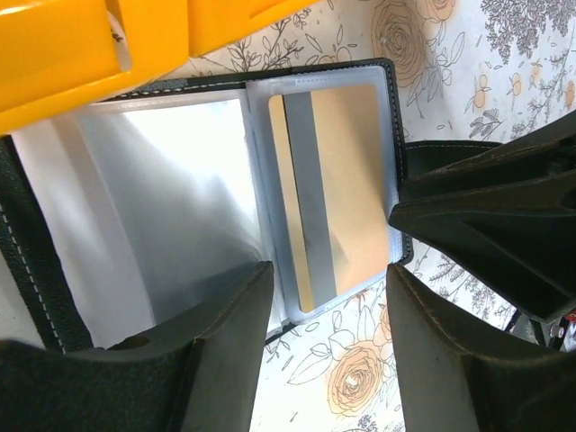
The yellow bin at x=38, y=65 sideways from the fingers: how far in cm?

Left 5.5 centimeters

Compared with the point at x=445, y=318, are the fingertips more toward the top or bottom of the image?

Top

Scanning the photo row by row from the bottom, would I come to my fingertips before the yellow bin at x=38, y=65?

Yes

